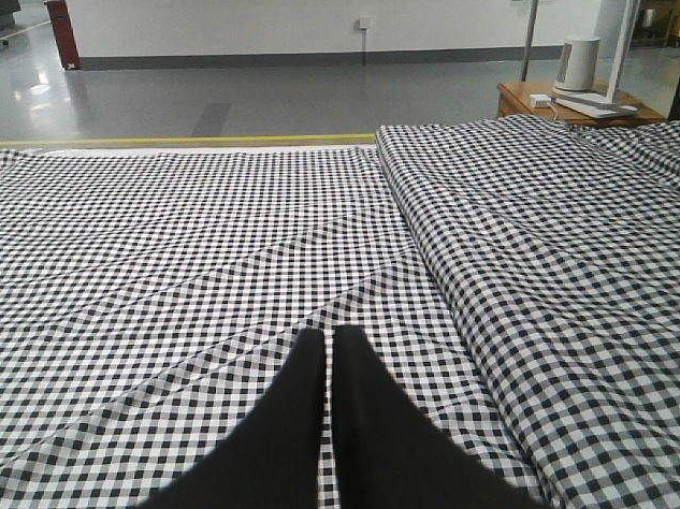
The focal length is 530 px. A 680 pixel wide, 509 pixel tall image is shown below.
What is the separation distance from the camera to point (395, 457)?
70 millimetres

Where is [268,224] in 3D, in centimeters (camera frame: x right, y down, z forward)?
(-14.9, -6.1, 109.4)

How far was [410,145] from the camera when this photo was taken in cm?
128.8

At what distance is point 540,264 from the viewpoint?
32.05 inches

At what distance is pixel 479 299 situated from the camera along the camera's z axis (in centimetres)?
75.0

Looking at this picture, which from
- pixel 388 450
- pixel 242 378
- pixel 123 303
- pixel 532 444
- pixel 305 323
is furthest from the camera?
pixel 123 303

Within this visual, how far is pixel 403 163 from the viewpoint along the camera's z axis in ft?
3.92

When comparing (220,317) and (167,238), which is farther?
(167,238)

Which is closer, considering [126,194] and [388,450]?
[388,450]

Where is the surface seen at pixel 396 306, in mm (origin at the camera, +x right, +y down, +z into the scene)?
(92, 84, 860)

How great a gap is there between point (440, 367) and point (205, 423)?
31.9 centimetres

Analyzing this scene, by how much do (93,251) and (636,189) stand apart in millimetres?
1034

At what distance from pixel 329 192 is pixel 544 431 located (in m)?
0.77

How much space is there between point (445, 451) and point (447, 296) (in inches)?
30.75

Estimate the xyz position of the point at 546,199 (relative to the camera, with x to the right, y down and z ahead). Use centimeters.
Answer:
(38.6, -10.4, 99.7)

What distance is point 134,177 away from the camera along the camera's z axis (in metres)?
1.32

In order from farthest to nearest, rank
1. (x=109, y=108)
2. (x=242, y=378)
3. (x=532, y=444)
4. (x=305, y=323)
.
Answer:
(x=109, y=108), (x=305, y=323), (x=242, y=378), (x=532, y=444)

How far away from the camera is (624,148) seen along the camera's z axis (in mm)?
1301

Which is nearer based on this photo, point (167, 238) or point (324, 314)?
point (324, 314)

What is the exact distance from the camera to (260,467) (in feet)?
0.22

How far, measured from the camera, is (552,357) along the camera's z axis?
2.071 feet

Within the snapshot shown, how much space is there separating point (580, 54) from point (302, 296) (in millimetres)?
1482

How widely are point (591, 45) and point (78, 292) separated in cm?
174.9
